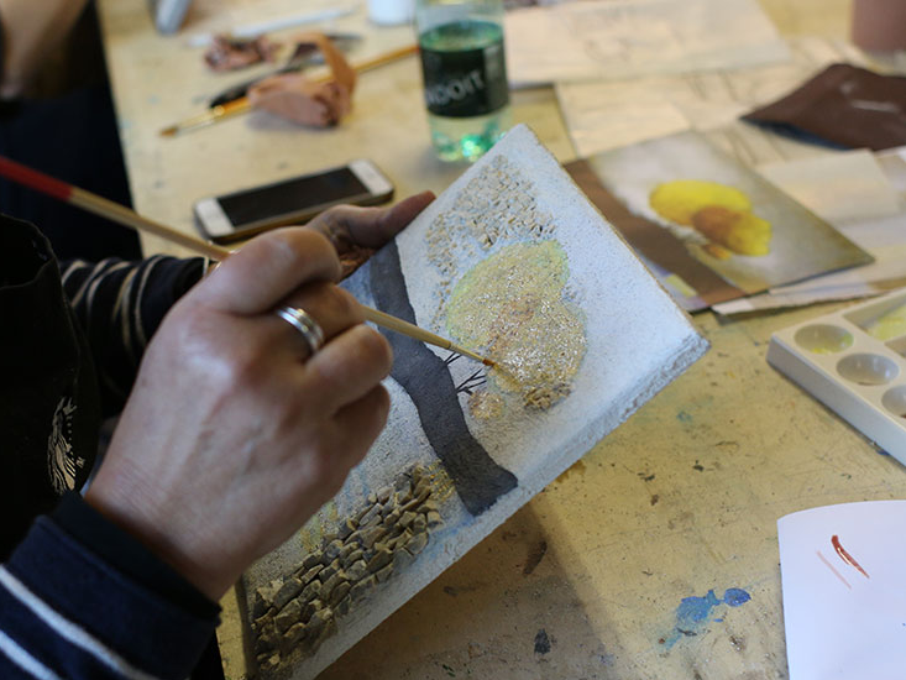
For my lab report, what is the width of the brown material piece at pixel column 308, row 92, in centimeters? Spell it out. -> Six centimetres.
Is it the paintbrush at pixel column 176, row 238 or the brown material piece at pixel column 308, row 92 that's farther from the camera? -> The brown material piece.
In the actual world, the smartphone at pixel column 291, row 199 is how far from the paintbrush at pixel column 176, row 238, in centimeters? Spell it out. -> Twenty-seven centimetres.
